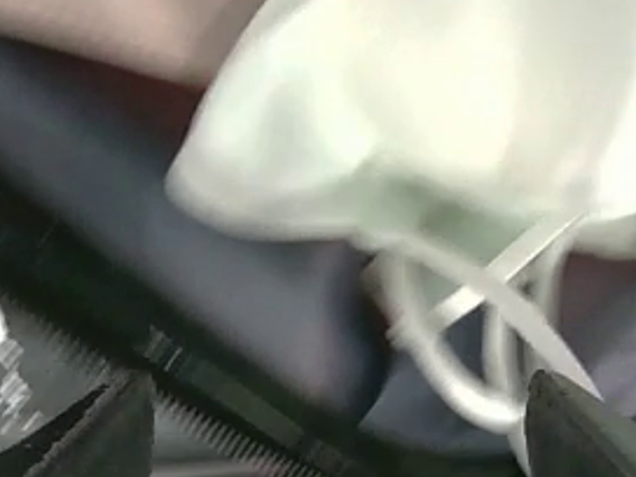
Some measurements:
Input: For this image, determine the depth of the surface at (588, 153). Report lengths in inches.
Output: 6.3
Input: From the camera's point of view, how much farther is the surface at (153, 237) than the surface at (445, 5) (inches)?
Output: 1.2
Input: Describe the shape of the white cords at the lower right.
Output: They curve into loose, rounded loops.
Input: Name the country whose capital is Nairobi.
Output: Kenya
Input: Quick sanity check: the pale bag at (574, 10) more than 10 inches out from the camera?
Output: nope
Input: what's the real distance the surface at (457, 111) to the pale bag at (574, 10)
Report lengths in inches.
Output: 1.0
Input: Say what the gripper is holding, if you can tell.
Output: Nothing clearly visible between its fingers
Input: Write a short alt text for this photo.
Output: Blurry close-up of pale material with looping cords
